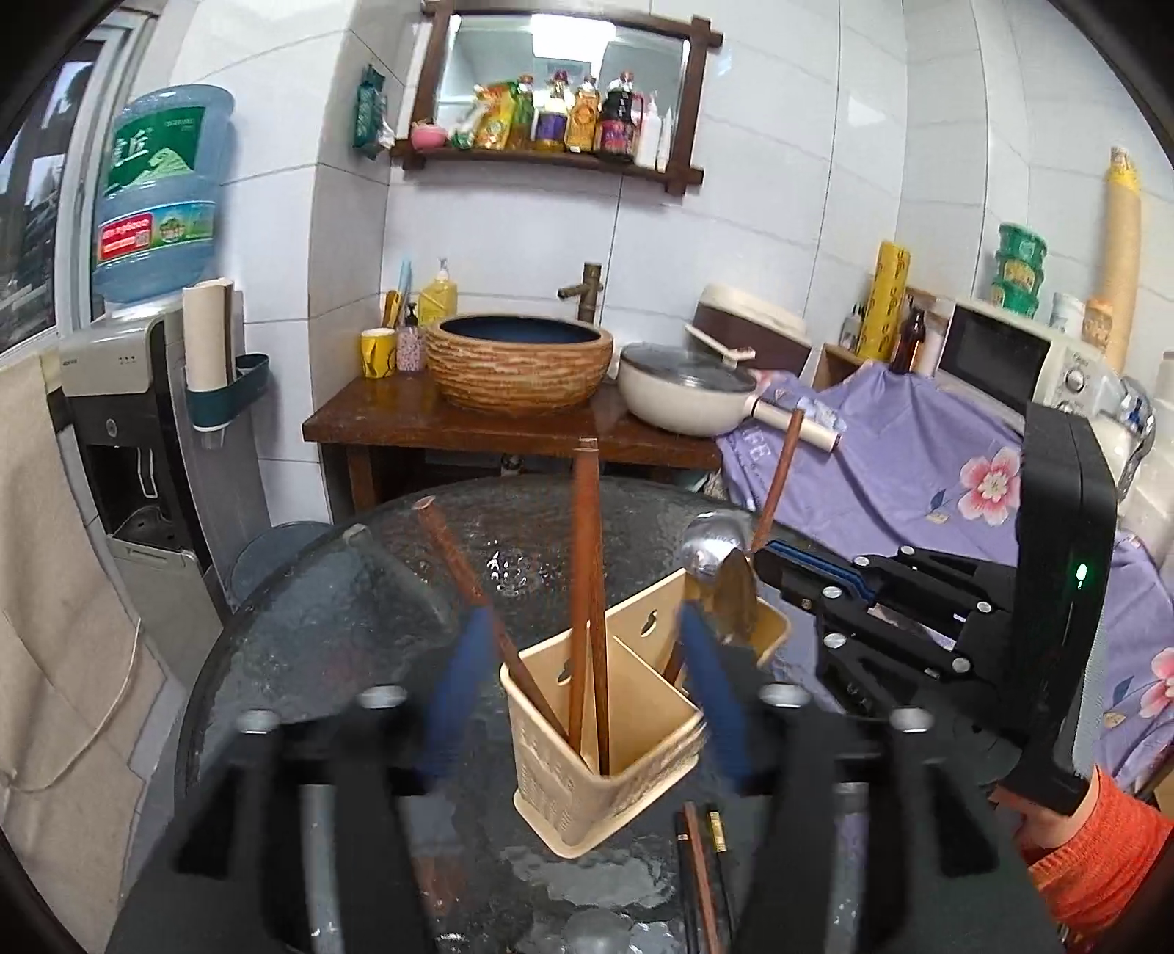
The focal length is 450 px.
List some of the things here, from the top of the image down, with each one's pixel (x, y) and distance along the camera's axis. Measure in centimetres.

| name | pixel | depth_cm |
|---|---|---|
| yellow soap bottle | [438, 300] | 97.9 |
| yellow cup | [378, 348] | 92.2 |
| brown woven basin | [510, 365] | 73.4 |
| wooden chopstick | [792, 438] | 23.3 |
| wooden chopstick | [430, 515] | 14.0 |
| metal spoon | [707, 540] | 25.4 |
| beige plastic utensil holder | [657, 737] | 21.9 |

